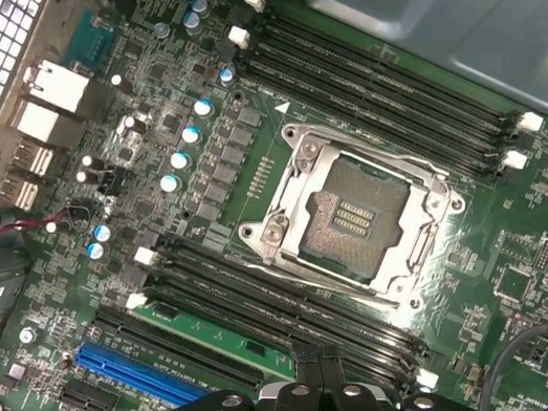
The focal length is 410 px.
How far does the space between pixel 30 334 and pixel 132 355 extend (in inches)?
2.06

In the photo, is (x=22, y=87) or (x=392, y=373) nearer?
(x=22, y=87)

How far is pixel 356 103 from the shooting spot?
0.212m

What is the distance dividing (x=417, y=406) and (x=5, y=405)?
0.221 meters

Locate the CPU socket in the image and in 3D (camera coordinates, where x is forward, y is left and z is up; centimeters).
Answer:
[355, 217], at (21.2, -4.2, -0.6)

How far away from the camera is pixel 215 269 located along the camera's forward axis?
21.6cm

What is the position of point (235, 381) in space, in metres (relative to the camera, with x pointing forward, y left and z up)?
(0.212, 0.020, -0.090)

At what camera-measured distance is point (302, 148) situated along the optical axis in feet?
0.683

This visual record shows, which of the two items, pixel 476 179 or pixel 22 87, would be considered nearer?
pixel 22 87

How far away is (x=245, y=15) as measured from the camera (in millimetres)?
199

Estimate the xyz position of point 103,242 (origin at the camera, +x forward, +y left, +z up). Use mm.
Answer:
(214, 87, -19)

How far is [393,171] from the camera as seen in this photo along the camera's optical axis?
0.680ft

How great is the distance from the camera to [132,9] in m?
0.217

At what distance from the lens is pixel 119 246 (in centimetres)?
21.8

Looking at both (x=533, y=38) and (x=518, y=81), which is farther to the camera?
(x=518, y=81)

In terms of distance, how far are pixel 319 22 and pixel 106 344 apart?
20.1 centimetres

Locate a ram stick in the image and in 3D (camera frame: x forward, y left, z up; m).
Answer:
[207, 330], at (0.198, 0.031, -0.060)

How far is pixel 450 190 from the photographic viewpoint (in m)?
0.208
